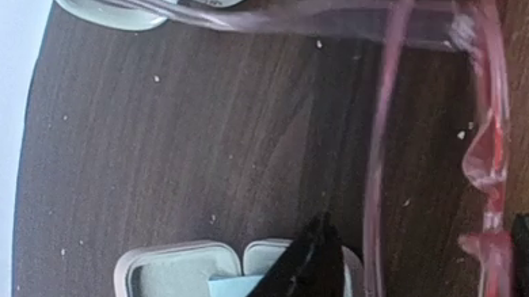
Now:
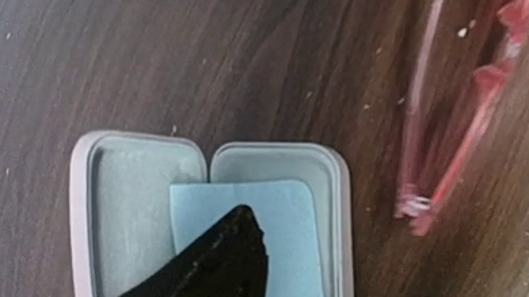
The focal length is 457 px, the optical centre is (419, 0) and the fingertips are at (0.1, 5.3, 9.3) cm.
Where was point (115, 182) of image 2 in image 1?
[157, 286]
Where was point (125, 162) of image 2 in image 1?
[163, 269]
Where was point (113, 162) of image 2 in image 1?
[152, 271]
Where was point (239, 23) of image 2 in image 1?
[256, 121]
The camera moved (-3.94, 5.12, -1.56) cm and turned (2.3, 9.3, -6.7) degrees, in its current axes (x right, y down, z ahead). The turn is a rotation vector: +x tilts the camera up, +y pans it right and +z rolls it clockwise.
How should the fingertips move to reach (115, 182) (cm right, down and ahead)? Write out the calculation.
Same point in image 1: (157, 286)
Lens distortion: too large to triangulate
Estimated depth ≈ 14.7 cm
Right of the camera ≈ -12.3 cm
Down from the camera ≈ 7.3 cm
From the fingertips = (right, down, depth) - fingertips = (-12.3, 7.3, 14.7) - (0.1, 5.3, 9.3) = (-12.4, 2.0, 5.4) cm
Between the fingers? no
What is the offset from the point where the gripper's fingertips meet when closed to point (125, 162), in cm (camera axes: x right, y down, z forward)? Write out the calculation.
Same point in image 1: (163, 269)
Lens distortion: too large to triangulate
Estimated depth ≈ 15.3 cm
Right of the camera ≈ -12.1 cm
Down from the camera ≈ 6.6 cm
From the fingertips = (right, down, depth) - fingertips = (-12.1, 6.6, 15.3) - (0.1, 5.3, 9.3) = (-12.2, 1.3, 6.0) cm
Between the fingers? no
